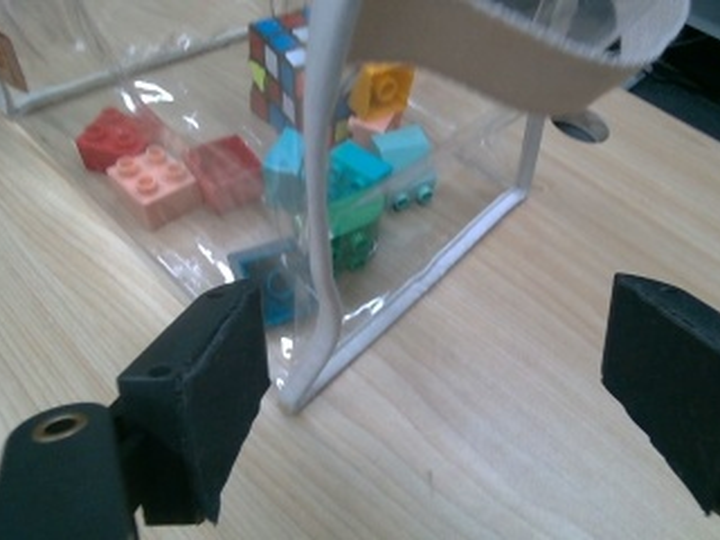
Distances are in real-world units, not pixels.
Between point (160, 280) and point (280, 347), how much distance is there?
0.221ft

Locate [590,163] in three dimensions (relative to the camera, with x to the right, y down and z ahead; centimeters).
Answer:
(16.7, -7.7, 34.2)

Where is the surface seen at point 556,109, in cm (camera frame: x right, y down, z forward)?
(5.3, -4.4, 12.9)

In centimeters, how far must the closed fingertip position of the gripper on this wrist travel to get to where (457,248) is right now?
16.4

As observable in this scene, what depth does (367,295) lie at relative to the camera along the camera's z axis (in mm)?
248

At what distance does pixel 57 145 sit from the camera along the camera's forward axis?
284 mm

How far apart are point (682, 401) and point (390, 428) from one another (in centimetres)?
15.1

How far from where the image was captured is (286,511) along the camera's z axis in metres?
0.186

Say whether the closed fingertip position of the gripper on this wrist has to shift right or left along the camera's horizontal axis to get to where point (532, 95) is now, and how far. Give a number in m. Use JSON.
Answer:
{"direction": "right", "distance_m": 0.027}

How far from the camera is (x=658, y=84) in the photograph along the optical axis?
5.754 ft

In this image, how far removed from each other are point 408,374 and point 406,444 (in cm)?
3.2

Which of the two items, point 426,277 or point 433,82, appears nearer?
point 426,277

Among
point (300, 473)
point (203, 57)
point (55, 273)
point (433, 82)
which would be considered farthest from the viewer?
point (433, 82)

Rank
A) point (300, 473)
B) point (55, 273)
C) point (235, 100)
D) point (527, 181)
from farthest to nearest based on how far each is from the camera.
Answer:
point (235, 100)
point (527, 181)
point (55, 273)
point (300, 473)

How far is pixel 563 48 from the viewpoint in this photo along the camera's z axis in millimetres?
105

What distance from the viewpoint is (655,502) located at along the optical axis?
202mm

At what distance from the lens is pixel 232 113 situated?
0.321m

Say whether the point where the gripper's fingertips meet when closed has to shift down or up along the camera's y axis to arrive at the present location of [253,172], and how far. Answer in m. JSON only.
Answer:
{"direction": "up", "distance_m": 0.057}

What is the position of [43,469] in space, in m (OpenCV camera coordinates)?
(-0.034, 0.022, 0.056)

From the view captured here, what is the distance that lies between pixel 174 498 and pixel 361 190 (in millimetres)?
192

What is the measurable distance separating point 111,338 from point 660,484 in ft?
0.817

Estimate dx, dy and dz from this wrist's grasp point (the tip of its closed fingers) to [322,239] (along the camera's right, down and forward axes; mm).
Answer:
(-26, -15, 18)

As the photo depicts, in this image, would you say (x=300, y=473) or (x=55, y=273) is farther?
(x=55, y=273)

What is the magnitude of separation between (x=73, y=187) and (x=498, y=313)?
0.233 metres

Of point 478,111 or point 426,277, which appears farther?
point 478,111

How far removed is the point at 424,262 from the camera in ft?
0.872

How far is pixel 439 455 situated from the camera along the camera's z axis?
0.670 ft
